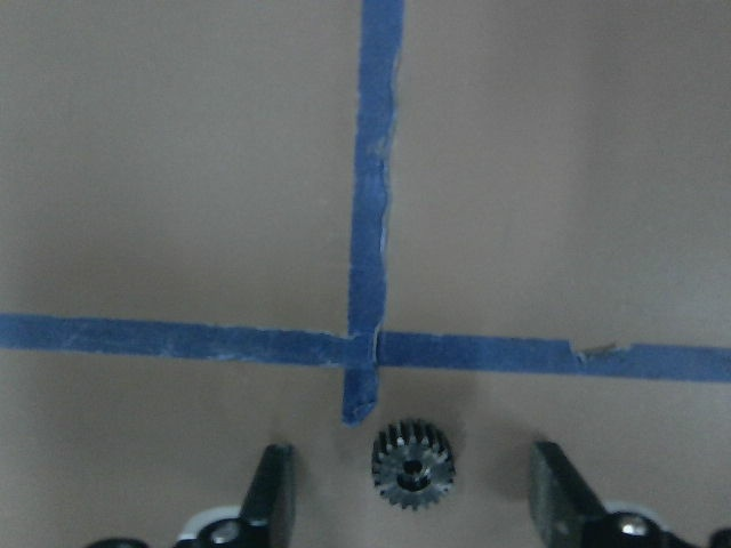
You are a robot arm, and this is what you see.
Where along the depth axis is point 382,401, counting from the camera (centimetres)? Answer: I'd say 14.5cm.
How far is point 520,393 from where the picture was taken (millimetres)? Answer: Depth: 145mm.
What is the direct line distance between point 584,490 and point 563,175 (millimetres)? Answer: Around 76mm, point to point.
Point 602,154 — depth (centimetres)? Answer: About 13.1cm.
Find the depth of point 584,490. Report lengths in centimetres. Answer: It's about 12.3cm away.
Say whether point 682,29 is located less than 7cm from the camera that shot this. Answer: No
